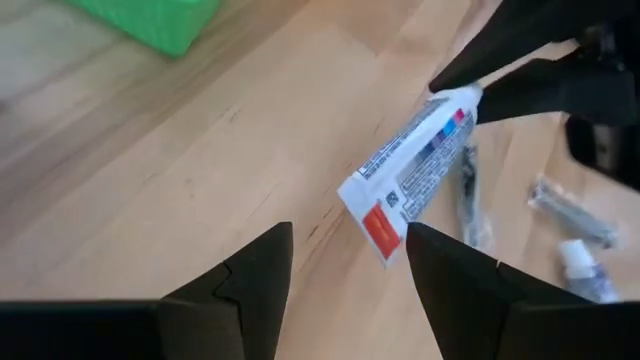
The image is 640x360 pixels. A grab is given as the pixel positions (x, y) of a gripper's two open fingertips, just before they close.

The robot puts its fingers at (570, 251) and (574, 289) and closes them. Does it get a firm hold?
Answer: No

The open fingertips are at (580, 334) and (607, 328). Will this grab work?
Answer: No

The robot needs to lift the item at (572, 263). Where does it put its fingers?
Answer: [[551, 237], [598, 307]]

